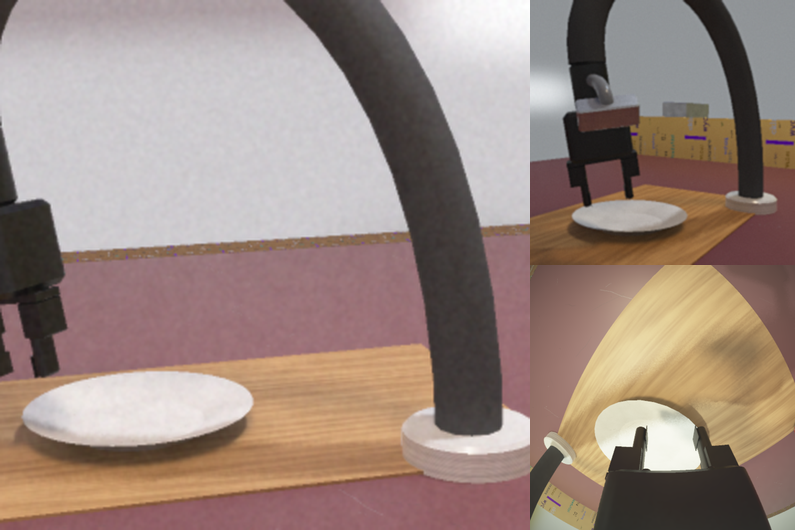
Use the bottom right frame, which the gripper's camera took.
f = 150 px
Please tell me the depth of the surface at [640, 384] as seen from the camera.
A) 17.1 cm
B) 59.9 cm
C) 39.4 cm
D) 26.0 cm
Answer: A
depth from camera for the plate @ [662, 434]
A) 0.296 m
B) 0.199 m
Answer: B
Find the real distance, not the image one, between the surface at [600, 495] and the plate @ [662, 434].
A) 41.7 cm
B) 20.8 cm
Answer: A
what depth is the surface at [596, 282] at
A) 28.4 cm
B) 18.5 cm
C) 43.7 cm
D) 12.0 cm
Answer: D
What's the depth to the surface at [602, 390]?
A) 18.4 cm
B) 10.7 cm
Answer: A
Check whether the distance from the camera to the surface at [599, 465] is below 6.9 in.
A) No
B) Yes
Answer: A
